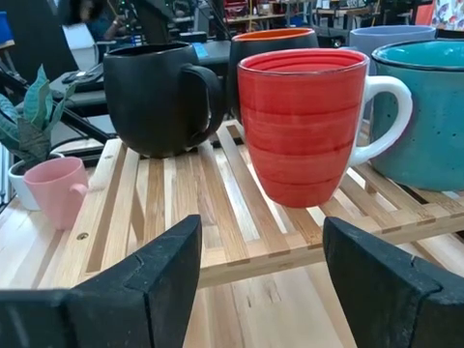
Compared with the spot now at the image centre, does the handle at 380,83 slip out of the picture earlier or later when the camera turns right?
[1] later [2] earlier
1
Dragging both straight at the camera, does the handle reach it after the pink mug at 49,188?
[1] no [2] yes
1
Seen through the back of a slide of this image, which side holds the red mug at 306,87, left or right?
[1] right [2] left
2
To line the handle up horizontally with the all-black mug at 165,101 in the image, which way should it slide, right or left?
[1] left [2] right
1
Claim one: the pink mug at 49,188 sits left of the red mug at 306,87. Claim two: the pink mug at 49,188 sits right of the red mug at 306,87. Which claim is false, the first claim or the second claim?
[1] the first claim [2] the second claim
2
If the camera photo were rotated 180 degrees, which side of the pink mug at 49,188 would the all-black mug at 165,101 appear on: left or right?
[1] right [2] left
2
